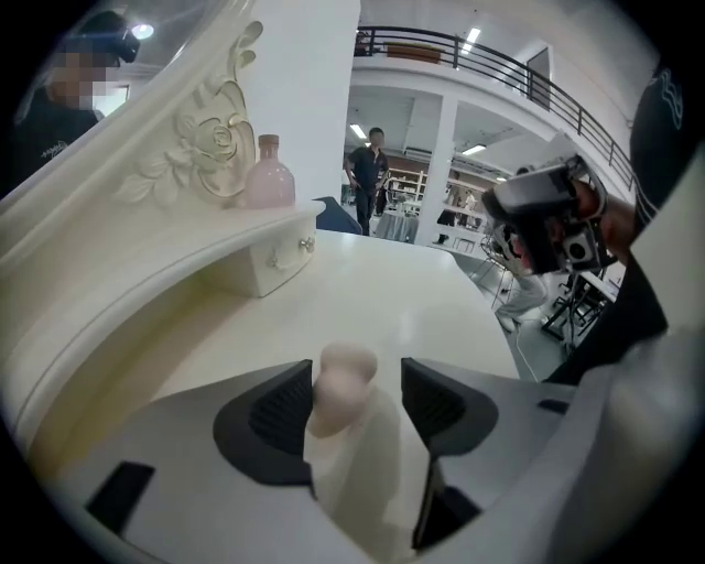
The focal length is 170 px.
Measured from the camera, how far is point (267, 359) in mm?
126

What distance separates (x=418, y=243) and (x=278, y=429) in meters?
2.914

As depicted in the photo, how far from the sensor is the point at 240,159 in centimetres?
18.6

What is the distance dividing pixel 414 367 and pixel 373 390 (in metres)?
0.059

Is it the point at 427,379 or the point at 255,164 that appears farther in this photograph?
the point at 255,164

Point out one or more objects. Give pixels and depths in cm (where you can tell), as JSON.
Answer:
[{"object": "pale pink makeup sponge", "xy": [343, 381]}, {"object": "small closed drawer", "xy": [282, 256], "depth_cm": 20.0}, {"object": "pink bottle", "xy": [268, 176], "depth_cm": 19.5}]

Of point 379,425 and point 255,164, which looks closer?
point 379,425

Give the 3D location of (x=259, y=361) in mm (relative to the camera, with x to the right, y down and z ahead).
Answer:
(-83, 69, 123)

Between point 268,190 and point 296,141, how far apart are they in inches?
11.03

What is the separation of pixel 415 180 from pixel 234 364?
518.6cm

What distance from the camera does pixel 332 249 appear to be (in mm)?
329

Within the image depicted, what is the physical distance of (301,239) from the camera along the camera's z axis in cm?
22.9

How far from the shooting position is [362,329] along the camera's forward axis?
0.168 m

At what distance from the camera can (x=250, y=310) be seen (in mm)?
170

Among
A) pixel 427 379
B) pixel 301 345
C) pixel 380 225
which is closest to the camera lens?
pixel 427 379

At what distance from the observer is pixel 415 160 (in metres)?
3.894

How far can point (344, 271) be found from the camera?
0.261 metres

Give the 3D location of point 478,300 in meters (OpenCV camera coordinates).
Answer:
(0.199, 0.029, 0.234)
